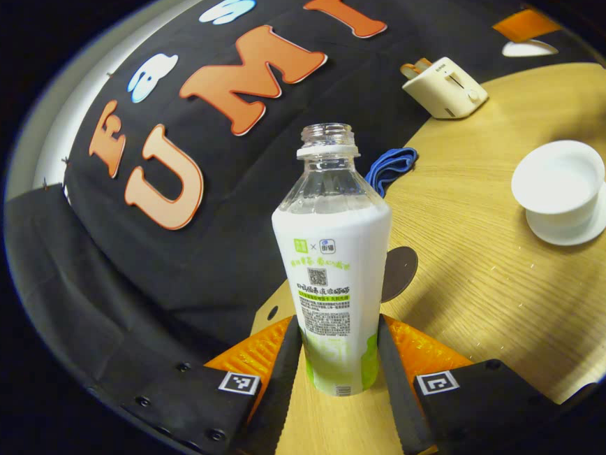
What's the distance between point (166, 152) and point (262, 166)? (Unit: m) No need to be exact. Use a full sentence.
The actual distance between point (166, 152) and point (262, 166) is close to 0.33m.
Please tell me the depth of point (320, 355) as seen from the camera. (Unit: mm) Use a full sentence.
In this image, the depth of point (320, 355) is roughly 114mm.
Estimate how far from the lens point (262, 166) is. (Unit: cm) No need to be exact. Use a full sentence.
Along the camera's viewing axis, point (262, 166) is 58cm out.
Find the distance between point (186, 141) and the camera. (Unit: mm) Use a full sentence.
Point (186, 141) appears at a camera distance of 548mm.
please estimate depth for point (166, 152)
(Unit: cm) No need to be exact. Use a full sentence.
The estimated depth of point (166, 152) from the camera is 56cm.
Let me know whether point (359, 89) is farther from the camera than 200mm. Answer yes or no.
Yes.
